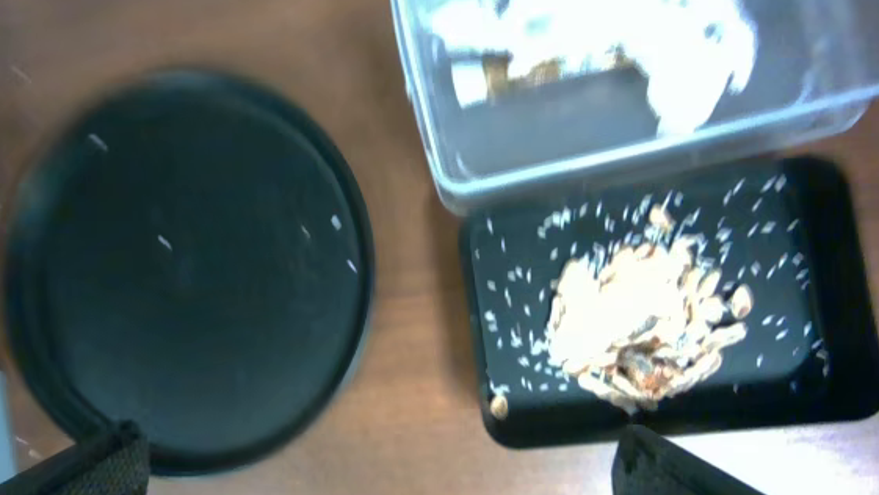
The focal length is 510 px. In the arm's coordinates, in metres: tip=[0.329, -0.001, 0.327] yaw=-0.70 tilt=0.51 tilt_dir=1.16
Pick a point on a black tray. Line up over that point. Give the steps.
Black tray: at (815, 382)
Where the gripper would land: (444, 331)
Offset right in the image: about 0.276 m
Offset up in the image: about -0.034 m
Image right, in the arm's axes = (cos(yaw), sin(yaw)) = (cos(-0.70), sin(-0.70)) = (0.765, -0.644)
Image up, in the arm's axes = (-sin(yaw), cos(yaw)) = (0.644, 0.765)
Move = offset right * image right + offset up * image up = 0.276 * (0.765, -0.644) + (-0.034) * (0.644, 0.765) = (0.189, -0.204) m
Goal = tip + move = (0.329, -0.001) + (0.189, -0.204) = (0.518, -0.205) m
Length of the move = sqrt(0.189^2 + (-0.204)^2) = 0.278 m
Lined up before the move (within 0.02 m)? 0.278 >= 0.02, so no
